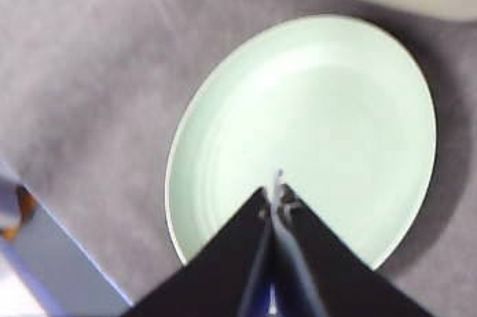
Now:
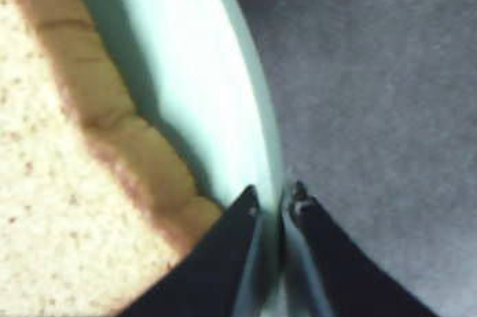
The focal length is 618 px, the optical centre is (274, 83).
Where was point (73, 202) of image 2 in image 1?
hidden
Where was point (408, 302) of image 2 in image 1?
on the gripper
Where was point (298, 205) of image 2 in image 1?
on the gripper
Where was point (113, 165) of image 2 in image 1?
hidden
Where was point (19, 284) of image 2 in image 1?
hidden
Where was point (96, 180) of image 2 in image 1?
hidden
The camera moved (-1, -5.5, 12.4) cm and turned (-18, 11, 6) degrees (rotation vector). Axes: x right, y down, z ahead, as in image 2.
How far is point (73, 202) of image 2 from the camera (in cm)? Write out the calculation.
In image 1: hidden, so can't triangulate
Estimated depth: about 16.4 cm
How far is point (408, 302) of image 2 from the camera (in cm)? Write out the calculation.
In image 1: it moves with the camera, so can't triangulate
Estimated depth: about 8.5 cm
